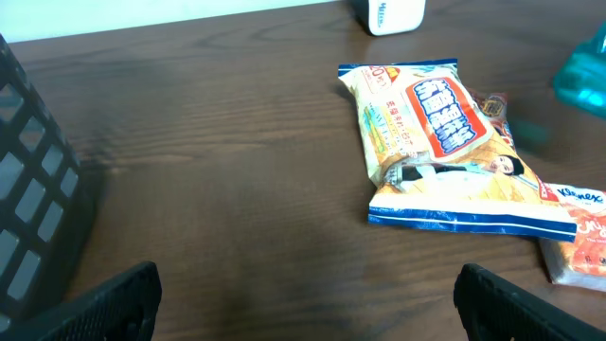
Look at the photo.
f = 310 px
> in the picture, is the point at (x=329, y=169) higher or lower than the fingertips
The point at (x=329, y=169) is higher in the picture.
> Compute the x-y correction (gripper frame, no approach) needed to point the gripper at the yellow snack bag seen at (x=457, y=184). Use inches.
Move the gripper 4.1 in to the right and 1.1 in down.
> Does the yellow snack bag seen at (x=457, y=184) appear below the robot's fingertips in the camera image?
No.
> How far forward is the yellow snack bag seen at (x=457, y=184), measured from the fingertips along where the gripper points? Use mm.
About 113 mm along the axis.
